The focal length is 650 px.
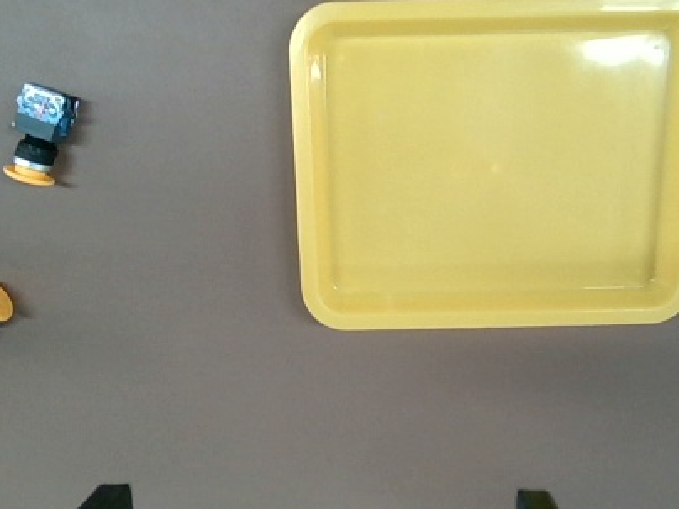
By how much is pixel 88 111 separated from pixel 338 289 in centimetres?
25.9

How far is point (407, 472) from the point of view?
61.0 cm

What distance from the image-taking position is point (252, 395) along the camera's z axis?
0.60m

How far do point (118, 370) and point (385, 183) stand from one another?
29.9 cm

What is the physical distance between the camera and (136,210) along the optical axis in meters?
0.57

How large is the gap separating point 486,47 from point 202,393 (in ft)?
1.29

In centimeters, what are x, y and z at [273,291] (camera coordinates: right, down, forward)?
(-5.8, 3.3, 57.9)

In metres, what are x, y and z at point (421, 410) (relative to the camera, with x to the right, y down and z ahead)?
(0.076, 0.145, 0.595)

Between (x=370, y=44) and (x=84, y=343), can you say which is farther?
(x=84, y=343)

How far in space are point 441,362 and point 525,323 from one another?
0.277 feet

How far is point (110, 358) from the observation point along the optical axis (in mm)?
604

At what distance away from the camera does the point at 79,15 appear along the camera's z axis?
1.768 feet

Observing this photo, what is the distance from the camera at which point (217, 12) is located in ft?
1.74

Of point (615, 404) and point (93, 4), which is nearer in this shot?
point (93, 4)

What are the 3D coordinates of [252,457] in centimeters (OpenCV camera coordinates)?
(-8.1, 19.3, 61.7)

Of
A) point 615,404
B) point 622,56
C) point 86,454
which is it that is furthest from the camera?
point 86,454

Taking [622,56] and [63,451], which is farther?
[63,451]

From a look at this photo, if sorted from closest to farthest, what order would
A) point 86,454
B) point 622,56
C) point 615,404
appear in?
point 622,56
point 615,404
point 86,454

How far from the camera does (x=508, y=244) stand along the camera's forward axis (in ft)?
1.83

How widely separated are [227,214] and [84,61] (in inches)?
6.67

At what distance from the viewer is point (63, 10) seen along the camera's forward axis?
53.9 cm

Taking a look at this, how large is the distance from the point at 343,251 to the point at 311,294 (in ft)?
0.16

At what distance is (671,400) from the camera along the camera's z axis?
0.58 metres
